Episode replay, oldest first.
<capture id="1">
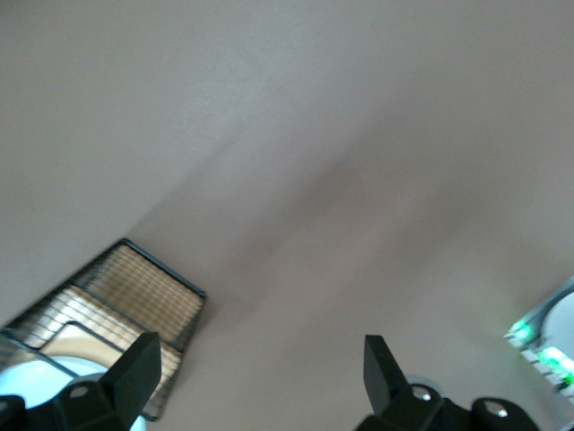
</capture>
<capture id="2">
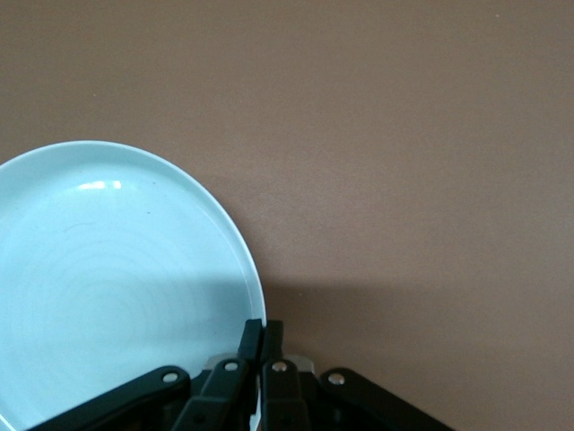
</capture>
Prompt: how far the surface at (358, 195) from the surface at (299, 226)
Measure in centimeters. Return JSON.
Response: {"result_cm": 4.0}

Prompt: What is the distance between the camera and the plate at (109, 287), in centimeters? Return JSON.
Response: {"result_cm": 18.0}

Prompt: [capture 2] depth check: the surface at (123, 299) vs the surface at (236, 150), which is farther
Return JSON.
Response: {"result": "surface at (236, 150)"}

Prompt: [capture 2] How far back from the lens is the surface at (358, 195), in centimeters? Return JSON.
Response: {"result_cm": 20.9}

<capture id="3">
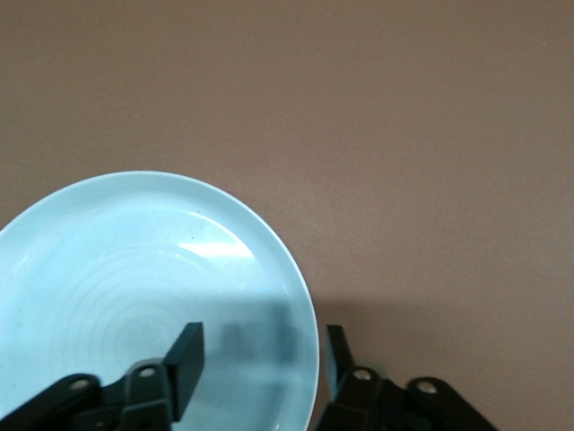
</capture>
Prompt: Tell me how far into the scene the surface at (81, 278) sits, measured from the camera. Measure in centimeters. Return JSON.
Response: {"result_cm": 18.9}

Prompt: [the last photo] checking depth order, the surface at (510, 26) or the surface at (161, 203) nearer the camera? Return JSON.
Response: {"result": "surface at (161, 203)"}

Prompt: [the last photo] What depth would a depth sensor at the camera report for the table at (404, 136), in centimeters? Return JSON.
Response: {"result_cm": 21.0}

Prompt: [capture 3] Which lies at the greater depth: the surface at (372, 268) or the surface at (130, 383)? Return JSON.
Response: {"result": "surface at (372, 268)"}

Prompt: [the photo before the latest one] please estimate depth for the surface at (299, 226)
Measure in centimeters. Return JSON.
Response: {"result_cm": 20.6}

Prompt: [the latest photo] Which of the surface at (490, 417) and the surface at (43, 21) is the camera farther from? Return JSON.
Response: {"result": "surface at (43, 21)"}

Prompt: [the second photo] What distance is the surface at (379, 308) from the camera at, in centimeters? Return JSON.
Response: {"result_cm": 20.2}

